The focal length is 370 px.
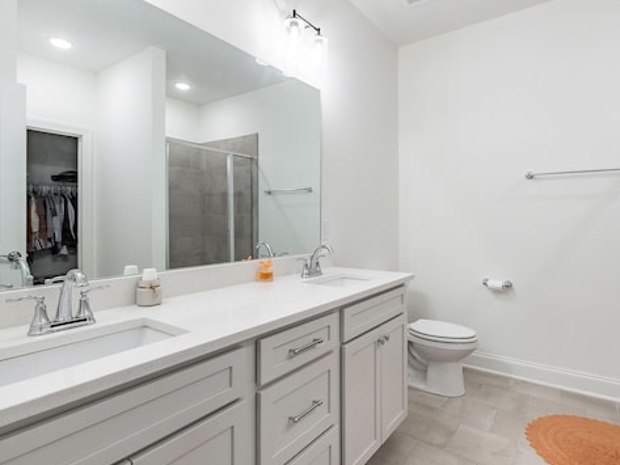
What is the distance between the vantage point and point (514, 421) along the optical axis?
1999mm

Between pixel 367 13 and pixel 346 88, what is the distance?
63 centimetres

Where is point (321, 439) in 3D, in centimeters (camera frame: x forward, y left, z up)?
(129, -4, -71)

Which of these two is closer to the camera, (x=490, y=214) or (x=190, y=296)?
(x=190, y=296)

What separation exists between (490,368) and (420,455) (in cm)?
119

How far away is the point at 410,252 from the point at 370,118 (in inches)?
44.2

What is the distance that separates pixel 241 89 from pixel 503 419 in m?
2.23

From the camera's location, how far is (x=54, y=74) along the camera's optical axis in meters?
1.13

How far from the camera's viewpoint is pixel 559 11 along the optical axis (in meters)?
2.33

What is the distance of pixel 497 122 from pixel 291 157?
161cm

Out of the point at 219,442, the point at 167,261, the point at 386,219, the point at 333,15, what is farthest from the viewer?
the point at 386,219

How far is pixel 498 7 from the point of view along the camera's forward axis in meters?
2.44

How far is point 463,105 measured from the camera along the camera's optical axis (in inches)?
107

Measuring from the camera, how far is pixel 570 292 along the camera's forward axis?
2342mm

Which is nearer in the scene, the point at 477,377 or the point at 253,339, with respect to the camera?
the point at 253,339

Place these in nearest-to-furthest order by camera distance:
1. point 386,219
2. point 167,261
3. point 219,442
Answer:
point 219,442, point 167,261, point 386,219

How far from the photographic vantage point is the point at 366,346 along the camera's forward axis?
5.00ft

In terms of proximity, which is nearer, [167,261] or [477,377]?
[167,261]

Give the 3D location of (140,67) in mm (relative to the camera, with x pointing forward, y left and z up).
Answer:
(1360, 614, 604)

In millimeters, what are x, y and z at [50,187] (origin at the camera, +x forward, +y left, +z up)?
(1137, 773, 135)

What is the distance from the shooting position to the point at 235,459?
3.20 ft

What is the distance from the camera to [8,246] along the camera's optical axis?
1068 millimetres

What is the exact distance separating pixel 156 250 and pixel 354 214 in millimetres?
1400
